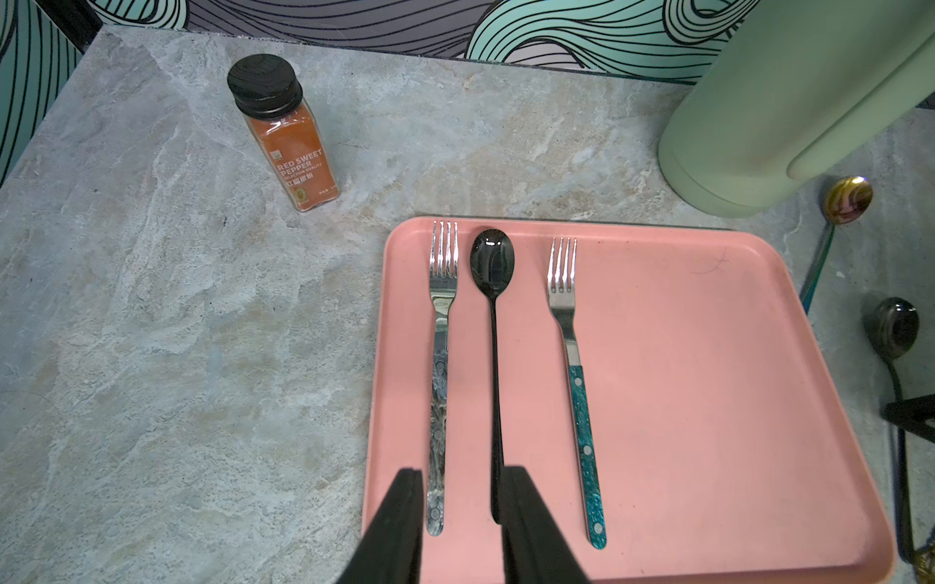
In the horizontal range covered by the black spoon at column 493, row 264 and the red pepper bottle at column 283, row 137, is the red pepper bottle at column 283, row 137 at the right or left end?
=> left
Where, right or left, would the pink tray at column 682, row 385 be in a top-bottom flipped copy of the picture?
=> right
Which has less clearance from the photo's top edge, the grey-handled fork at column 441, row 312 or the red pepper bottle at column 283, row 137?
=> the red pepper bottle
Picture a shutter sliding up over the image from the bottom. Which gets covered first: the teal-handled fork at column 575, row 385 or the red pepper bottle at column 283, row 137?
=> the teal-handled fork
To get the black spoon at column 493, row 264 sliding away from the red pepper bottle at column 283, row 137, which side of it do I hit, left or right, camera view?
=> left
